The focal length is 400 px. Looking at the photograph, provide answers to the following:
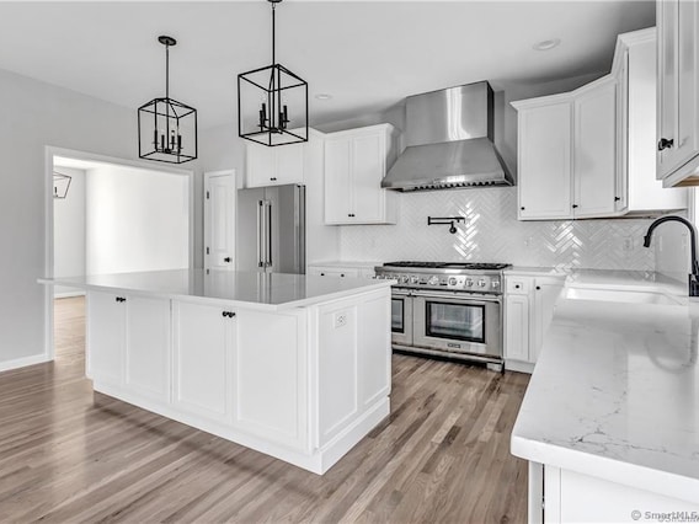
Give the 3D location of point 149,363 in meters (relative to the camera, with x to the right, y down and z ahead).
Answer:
(-1.31, 0.67, 2.68)

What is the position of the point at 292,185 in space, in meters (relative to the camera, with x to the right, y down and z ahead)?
(-0.65, -0.88, 4.62)

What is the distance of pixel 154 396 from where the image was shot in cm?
266

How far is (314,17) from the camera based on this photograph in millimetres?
2799

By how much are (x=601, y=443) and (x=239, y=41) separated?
3.52 m

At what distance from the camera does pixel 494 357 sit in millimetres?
3593

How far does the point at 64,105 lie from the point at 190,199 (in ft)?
5.34

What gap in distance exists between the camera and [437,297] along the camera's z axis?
3.84 m

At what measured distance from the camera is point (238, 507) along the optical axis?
1795mm

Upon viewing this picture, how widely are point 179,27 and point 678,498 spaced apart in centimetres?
363

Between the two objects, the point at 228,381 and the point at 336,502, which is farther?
the point at 228,381

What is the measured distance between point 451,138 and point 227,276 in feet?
8.36

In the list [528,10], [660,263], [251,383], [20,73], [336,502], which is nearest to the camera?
[336,502]

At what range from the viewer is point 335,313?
2173 mm

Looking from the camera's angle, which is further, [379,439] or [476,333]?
[476,333]

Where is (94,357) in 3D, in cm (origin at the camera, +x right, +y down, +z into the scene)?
(-192, 72, 310)

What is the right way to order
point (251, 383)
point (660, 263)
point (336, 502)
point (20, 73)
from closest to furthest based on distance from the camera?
point (336, 502)
point (251, 383)
point (660, 263)
point (20, 73)

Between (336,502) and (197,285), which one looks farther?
(197,285)

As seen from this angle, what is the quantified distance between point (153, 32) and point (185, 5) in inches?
20.7

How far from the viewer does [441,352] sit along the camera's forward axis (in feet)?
12.7

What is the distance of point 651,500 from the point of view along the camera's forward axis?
0.50 m

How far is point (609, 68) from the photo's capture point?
343 centimetres

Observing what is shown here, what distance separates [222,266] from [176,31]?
296cm
